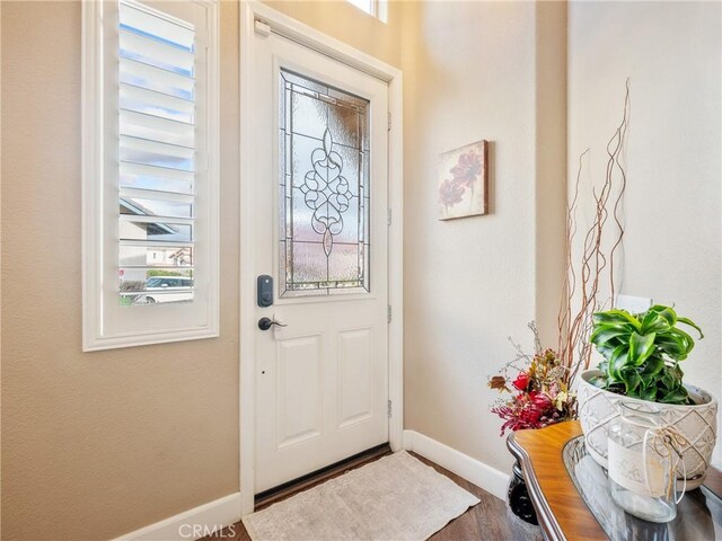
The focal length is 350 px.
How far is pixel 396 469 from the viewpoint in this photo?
1953 mm

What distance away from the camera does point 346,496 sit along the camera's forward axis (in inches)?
68.1

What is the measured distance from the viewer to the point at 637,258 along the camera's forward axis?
4.42 ft

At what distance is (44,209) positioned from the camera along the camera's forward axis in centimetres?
121

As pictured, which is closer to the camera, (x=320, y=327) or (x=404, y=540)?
(x=404, y=540)

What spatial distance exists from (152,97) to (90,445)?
53.3 inches

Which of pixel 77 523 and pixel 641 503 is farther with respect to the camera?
pixel 77 523

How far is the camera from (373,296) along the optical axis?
2.13 m

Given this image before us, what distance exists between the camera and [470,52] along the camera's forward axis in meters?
1.86

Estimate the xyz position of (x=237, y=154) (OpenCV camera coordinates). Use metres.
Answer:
(-0.57, -0.53, 1.60)

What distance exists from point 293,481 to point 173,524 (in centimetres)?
58

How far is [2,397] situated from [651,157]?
2.42 meters

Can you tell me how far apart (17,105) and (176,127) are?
0.48 meters

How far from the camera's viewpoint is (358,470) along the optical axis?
194 centimetres

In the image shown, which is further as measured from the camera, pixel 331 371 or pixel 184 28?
pixel 331 371

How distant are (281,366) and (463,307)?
1.02 meters

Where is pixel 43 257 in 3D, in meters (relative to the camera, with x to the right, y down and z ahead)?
(-1.10, -0.04, 1.21)

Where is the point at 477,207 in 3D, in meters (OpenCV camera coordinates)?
(0.60, -0.32, 1.79)

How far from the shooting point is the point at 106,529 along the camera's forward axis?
131 centimetres

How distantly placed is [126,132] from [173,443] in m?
1.27

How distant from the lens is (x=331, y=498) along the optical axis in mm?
1713

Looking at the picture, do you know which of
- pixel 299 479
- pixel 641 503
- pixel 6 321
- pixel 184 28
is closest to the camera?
pixel 641 503

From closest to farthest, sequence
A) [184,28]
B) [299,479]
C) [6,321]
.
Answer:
[6,321] → [184,28] → [299,479]
